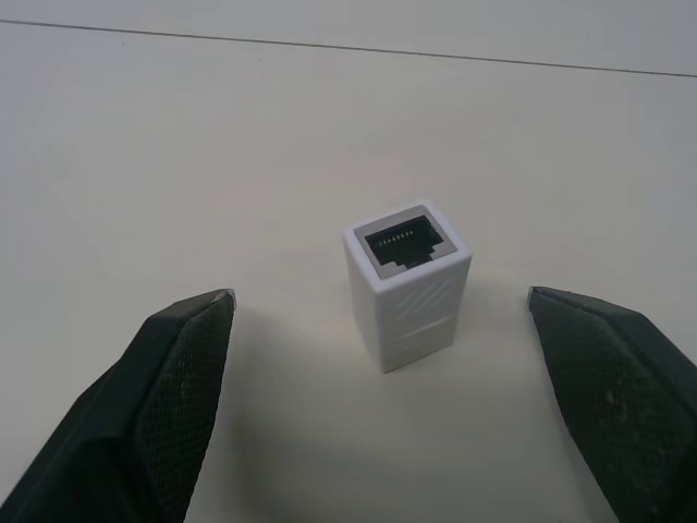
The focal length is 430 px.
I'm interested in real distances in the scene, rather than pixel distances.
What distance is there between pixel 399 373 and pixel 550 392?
0.03 m

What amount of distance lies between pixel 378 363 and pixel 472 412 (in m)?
0.02

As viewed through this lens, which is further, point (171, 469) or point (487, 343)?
point (487, 343)

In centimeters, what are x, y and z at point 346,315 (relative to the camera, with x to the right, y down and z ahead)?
(0.0, 1.3, 11.0)

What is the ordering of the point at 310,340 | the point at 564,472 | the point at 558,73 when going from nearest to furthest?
the point at 564,472, the point at 310,340, the point at 558,73

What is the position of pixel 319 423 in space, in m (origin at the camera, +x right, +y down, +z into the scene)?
(-0.006, 0.035, 0.094)

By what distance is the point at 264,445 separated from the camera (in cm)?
9.2

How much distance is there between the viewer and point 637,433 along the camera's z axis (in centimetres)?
6.3

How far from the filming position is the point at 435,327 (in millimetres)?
95

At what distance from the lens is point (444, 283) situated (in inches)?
3.35

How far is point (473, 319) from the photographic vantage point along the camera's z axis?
0.11m

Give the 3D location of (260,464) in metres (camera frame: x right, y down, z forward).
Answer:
(-0.018, 0.042, 0.089)

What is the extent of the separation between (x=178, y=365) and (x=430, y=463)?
0.06 metres

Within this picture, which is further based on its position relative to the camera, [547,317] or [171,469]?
[547,317]

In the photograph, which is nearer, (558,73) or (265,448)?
(265,448)

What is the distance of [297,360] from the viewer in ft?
0.34

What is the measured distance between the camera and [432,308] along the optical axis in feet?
0.29

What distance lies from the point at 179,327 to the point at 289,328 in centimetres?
4.0

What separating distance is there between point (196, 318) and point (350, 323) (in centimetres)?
4.2

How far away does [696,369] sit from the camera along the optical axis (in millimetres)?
60

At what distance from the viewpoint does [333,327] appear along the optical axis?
0.11 metres

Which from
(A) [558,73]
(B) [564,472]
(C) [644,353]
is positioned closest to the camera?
(C) [644,353]

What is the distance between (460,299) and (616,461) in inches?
1.52
